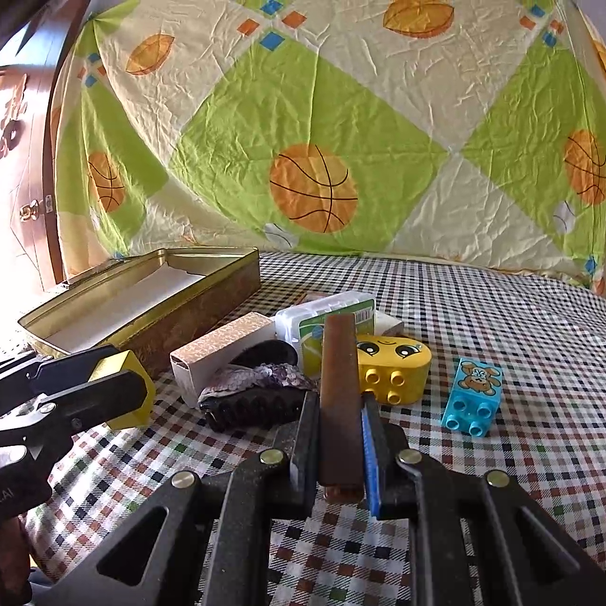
Input: Please work out how wide the brown bar is. Use millimeters.
Output: 15 mm
Input: What's the depth to the brown bar in millimeters?
Output: 89 mm
